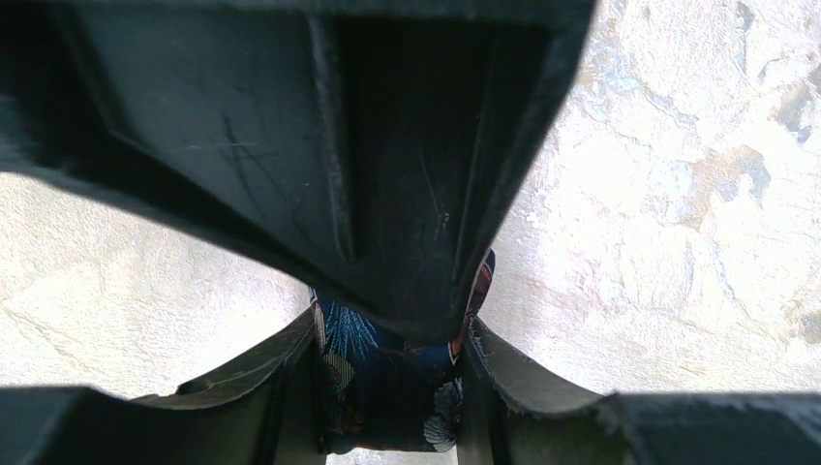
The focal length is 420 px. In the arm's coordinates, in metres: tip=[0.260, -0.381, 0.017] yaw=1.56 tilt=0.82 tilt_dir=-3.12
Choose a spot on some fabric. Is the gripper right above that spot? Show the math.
Fabric: pixel (388, 385)
Where the gripper would land: (395, 303)
Error right in the picture ≈ 0.001 m
Error up in the picture ≈ -0.013 m
Picture right, in the arm's axes = (cos(yaw), sin(yaw)) = (cos(1.56), sin(1.56)) = (0.011, 1.000)
Picture up, in the arm's axes = (-sin(yaw), cos(yaw)) = (-1.000, 0.011)
Move = error right · picture right + error up · picture up = 0.001 · (0.011, 1.000) + (-0.013) · (-1.000, 0.011) = (0.013, 0.001) m
Goal = tip + move = (0.260, -0.381) + (0.013, 0.001) = (0.273, -0.380) m
Distance to move = √(0.013² + 0.001²) = 0.013 m
Lined up (within 0.02 m)? 0.013 < 0.02, so yes
